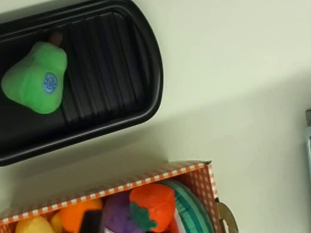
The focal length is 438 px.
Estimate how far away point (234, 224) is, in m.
0.48
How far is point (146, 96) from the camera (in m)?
0.55
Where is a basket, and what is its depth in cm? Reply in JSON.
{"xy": [86, 196], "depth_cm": 48.4}
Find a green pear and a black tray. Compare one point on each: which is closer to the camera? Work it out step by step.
Green pear: pixel (36, 79), depth ≈ 46.9 cm
Black tray: pixel (110, 65), depth ≈ 54.1 cm
Comparison: 46.9 < 54.1
Answer: green pear
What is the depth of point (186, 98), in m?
0.58
